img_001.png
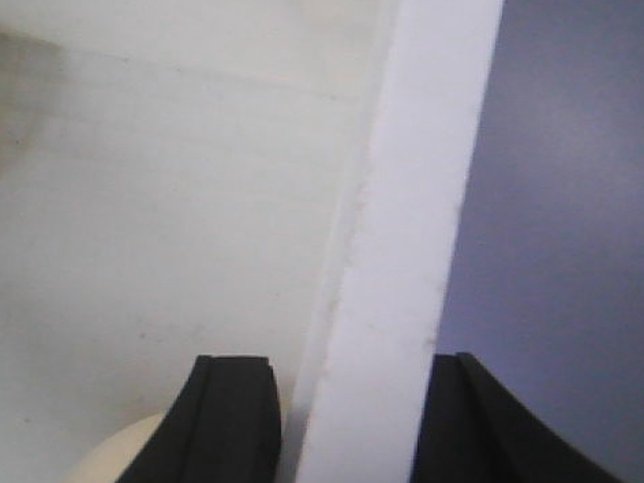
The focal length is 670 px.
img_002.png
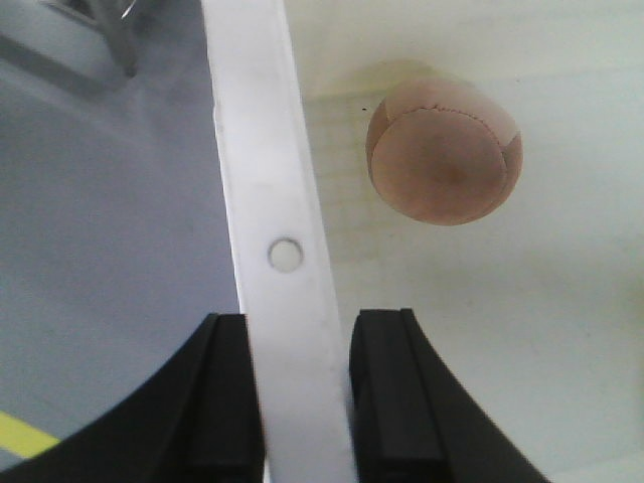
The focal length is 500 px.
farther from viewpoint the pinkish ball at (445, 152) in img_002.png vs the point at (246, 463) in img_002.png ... The pinkish ball at (445, 152) in img_002.png
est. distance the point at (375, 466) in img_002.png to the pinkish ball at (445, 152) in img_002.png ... 22 cm
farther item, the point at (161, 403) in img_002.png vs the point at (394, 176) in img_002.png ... The point at (394, 176) in img_002.png
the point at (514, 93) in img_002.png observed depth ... 34 cm
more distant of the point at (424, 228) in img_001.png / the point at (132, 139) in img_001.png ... The point at (132, 139) in img_001.png
